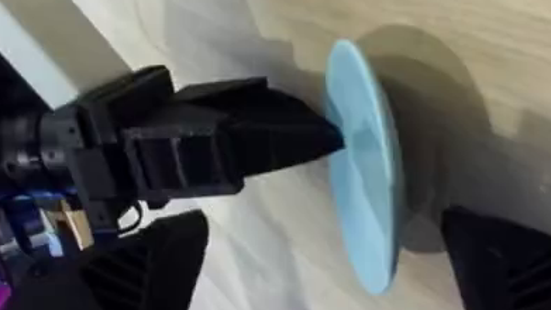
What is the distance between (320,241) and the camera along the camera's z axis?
1.096 ft

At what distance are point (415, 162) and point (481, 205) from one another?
0.128 ft

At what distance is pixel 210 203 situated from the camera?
0.469 metres

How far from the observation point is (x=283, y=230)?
37.2 centimetres

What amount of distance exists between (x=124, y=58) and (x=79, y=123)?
0.983ft

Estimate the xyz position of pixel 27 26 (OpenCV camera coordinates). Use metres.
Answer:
(-0.119, -0.062, 0.263)

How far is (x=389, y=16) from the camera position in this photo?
230 millimetres

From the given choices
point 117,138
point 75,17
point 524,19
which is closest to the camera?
point 524,19

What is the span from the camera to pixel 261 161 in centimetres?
25.4

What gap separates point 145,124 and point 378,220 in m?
0.118

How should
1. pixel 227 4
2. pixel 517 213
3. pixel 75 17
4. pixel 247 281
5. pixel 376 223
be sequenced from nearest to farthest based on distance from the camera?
pixel 517 213, pixel 376 223, pixel 75 17, pixel 227 4, pixel 247 281

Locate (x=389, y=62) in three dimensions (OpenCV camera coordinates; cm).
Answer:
(5.3, -4.3, 23.8)

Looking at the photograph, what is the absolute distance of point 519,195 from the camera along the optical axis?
0.200 m

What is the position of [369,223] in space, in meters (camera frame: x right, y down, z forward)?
(0.044, 0.032, 0.236)

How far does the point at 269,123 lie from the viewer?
254mm

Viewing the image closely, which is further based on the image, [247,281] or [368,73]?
[247,281]

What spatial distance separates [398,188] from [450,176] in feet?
0.187

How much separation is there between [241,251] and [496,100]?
294mm

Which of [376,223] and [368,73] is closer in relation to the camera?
[368,73]

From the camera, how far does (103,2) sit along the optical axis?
52.7cm

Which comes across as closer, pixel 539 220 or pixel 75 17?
pixel 539 220

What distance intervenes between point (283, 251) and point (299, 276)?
22 mm

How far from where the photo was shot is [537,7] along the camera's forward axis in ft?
0.569
